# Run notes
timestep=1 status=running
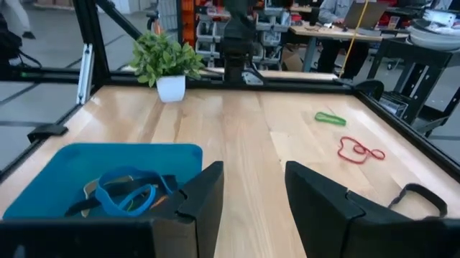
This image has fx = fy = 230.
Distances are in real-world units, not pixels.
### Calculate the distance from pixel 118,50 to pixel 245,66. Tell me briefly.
Straight-line distance, pixel 118,50 to pixel 245,66: 323.9 cm.

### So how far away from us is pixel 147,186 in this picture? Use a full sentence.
The estimated depth of pixel 147,186 from the camera is 31.8 cm.

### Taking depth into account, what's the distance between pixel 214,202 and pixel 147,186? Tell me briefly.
Pixel 214,202 and pixel 147,186 sit about 26.5 cm from each other.

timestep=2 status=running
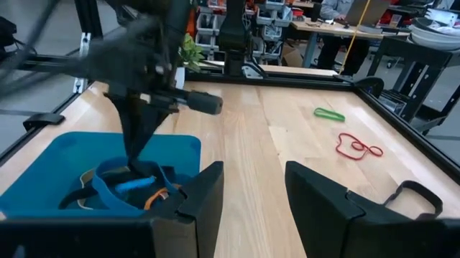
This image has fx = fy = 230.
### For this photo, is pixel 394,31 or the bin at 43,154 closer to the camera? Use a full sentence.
Looking at pixel 394,31 and the bin at 43,154, the camera sits closer to the bin at 43,154.

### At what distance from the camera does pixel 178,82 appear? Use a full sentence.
The distance between the camera and pixel 178,82 comes out to 54.1 cm.

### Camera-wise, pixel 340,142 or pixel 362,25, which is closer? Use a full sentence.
Of pixel 340,142 and pixel 362,25, nearest the camera position is pixel 340,142.

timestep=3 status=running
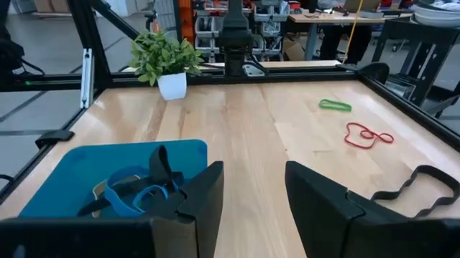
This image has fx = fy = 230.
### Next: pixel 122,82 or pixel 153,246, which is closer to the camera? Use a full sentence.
Of pixel 122,82 and pixel 153,246, the shallower in depth is pixel 153,246.

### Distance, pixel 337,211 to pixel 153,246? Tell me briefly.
Pixel 337,211 and pixel 153,246 are 4.9 cm apart.

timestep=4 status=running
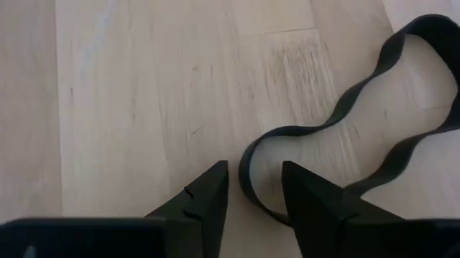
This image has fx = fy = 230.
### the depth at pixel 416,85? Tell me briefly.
The z-distance from the camera to pixel 416,85 is 12.2 cm.

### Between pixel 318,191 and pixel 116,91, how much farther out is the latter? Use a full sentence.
With pixel 318,191 set to zero depth, pixel 116,91 sits at 3.3 cm.

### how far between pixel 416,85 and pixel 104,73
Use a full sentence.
The actual distance between pixel 416,85 and pixel 104,73 is close to 15.8 cm.

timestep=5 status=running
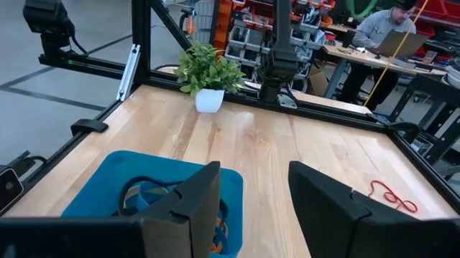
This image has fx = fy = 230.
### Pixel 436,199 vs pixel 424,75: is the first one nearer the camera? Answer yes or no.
Yes.

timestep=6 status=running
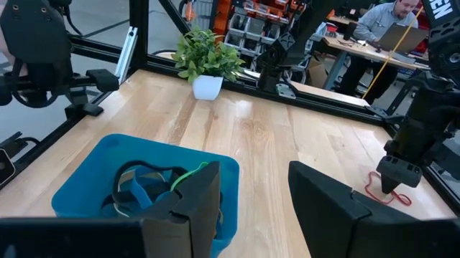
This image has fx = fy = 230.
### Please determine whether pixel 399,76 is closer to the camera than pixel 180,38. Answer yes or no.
No.

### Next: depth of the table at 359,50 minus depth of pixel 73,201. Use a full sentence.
The table at 359,50 is farther from the camera than pixel 73,201 by 180.4 cm.

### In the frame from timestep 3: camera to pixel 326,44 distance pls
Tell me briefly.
Pixel 326,44 appears at a camera distance of 247.6 cm.

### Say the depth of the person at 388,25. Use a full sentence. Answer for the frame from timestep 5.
From the lens, the person at 388,25 is about 233.5 cm away.

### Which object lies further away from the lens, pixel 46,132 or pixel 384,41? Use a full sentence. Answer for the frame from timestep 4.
In terms of distance to the camera, between pixel 46,132 and pixel 384,41 the larger belongs to pixel 384,41.

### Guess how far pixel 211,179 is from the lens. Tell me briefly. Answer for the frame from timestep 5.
Pixel 211,179 has a depth from the camera of 8.5 cm.

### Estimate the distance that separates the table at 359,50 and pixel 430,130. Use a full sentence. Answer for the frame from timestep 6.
The real-world distance between the table at 359,50 and pixel 430,130 is approximately 202.2 cm.

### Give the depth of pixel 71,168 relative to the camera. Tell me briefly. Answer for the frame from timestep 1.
Along the camera's viewing axis, pixel 71,168 is 31.0 cm out.

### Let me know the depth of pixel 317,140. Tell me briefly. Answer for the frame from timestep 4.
The depth of pixel 317,140 is 11.0 cm.

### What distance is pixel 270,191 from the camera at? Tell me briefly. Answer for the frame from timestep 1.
The z-distance from the camera to pixel 270,191 is 34.8 cm.

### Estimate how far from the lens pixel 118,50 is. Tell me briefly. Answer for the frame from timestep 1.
The distance between the lens and pixel 118,50 is 328.4 cm.

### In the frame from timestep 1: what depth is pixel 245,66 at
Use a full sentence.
The estimated depth of pixel 245,66 from the camera is 65.3 cm.

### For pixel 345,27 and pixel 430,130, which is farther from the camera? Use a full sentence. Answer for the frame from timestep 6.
Between pixel 345,27 and pixel 430,130, the more distant from the lens is pixel 345,27.

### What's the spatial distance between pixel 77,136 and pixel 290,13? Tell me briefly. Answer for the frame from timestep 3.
Between pixel 77,136 and pixel 290,13, the distance is 217.8 cm.

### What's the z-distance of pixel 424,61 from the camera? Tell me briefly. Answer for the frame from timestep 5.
The range from the camera to pixel 424,61 is 233.6 cm.

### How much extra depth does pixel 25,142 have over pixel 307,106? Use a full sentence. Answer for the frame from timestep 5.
Behind pixel 307,106, at a greater camera distance, sits pixel 25,142, by 72.3 cm.

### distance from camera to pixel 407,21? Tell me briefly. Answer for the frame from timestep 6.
The distance between the lens and pixel 407,21 is 220.8 cm.

